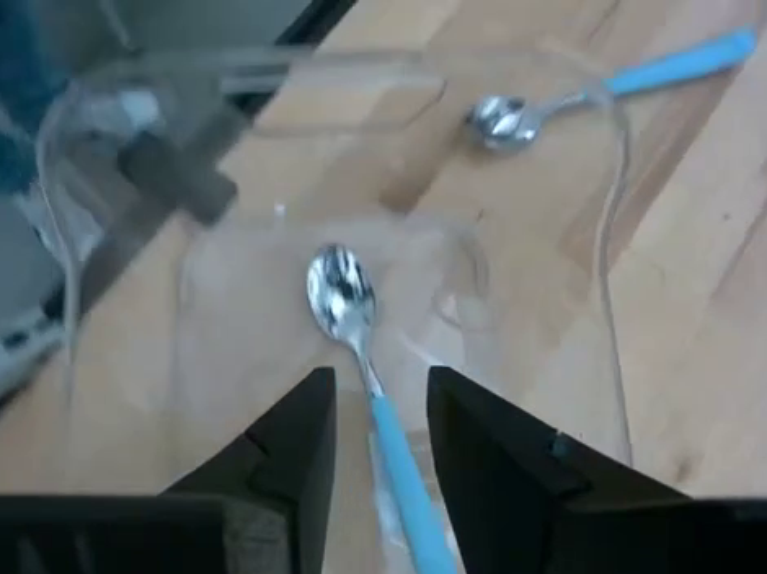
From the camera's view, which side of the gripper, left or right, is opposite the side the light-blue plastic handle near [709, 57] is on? left
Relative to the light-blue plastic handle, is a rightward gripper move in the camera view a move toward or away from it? toward
